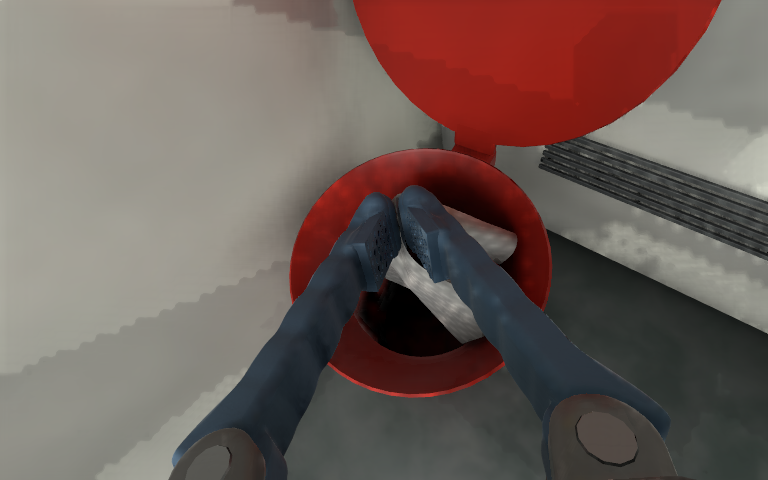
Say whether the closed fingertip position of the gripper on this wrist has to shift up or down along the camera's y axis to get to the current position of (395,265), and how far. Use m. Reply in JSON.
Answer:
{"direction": "down", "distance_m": 0.026}

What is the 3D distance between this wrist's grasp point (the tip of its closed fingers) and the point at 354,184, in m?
0.05

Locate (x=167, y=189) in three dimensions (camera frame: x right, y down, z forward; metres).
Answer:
(-0.095, -0.022, 0.153)

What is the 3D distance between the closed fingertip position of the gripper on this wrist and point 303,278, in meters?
0.07

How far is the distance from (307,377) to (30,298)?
0.11m

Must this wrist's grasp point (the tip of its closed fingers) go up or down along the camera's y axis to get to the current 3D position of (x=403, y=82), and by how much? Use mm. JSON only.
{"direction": "up", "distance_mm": 73}

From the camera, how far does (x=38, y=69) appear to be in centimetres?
10.4

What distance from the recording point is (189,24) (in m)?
0.13

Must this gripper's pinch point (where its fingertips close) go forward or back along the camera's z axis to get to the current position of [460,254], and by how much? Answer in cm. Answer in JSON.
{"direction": "back", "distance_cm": 5.6}

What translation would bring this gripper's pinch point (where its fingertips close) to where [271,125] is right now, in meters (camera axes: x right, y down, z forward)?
(-0.066, -0.048, 0.005)

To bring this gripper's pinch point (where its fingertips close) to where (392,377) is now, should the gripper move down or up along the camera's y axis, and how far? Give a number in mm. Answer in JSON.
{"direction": "down", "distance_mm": 78}

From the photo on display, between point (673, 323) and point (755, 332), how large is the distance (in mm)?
60

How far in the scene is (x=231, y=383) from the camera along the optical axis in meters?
0.27

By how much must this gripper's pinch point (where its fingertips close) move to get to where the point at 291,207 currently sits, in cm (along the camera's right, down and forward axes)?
(-6.7, -0.9, 4.8)

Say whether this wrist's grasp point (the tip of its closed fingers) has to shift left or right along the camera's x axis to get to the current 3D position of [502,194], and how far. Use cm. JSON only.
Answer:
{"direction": "right", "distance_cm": 5.7}

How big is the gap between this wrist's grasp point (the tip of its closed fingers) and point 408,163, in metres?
0.05

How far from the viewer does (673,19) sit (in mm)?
109

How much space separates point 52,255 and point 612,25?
0.707 ft

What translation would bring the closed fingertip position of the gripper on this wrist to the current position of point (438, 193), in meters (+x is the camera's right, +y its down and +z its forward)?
(0.027, -0.018, 0.048)

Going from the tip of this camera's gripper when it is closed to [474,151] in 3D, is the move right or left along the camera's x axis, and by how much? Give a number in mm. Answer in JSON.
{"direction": "right", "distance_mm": 43}
